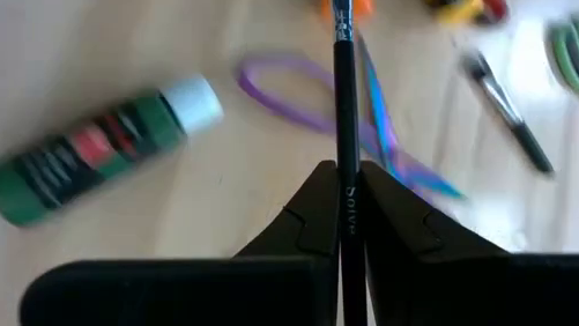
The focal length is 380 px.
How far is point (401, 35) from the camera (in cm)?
28.4
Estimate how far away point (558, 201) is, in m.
0.363
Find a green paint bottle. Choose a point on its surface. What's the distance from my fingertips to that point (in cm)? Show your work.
Where the fingertips would meet: pixel (357, 182), depth ≈ 10.9 cm
Green paint bottle: pixel (83, 156), depth ≈ 16.0 cm
Forward = object depth − fingertip depth = 16.0 − 10.9 = 5.1 cm
Right of the fingertips ≈ -11.1 cm
Down from the fingertips ≈ -0.2 cm
Total distance = √(forward² + right² + down²) = √(5.1² + (-11.1)² + (-0.2)²) = 12.2 cm
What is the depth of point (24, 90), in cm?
17.8
